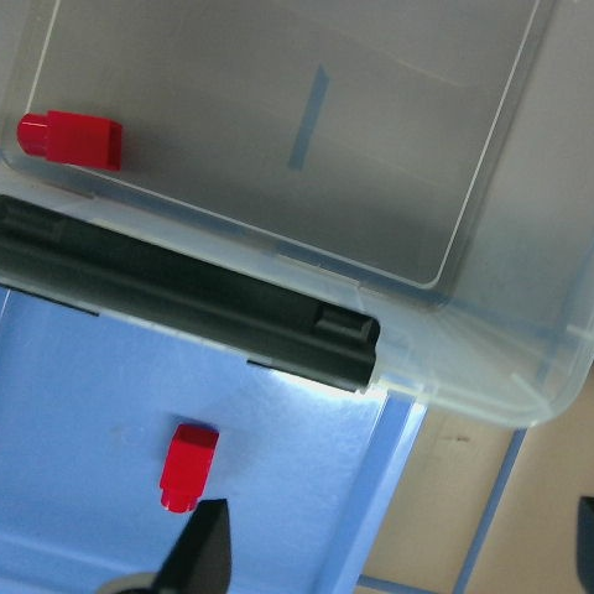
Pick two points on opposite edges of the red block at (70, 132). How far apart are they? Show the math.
Real size ≈ 3.0 cm
Endpoints: (66, 162), (73, 115)
Size in pixels = √((73 − 66)² + (162 − 115)²) = 48 px
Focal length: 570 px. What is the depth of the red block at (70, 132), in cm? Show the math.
Distance from the camera = focal length × real size / size in pixels = 570 × 3.0 / 48 = 35.6 cm
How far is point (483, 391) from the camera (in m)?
0.276
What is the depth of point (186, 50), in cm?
38.7
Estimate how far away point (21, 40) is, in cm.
37.4
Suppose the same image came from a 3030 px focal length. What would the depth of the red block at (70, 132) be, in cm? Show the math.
Distance from the camera = focal length × real size / size in pixels = 3030 × 3.0 / 48 = 189.4 cm
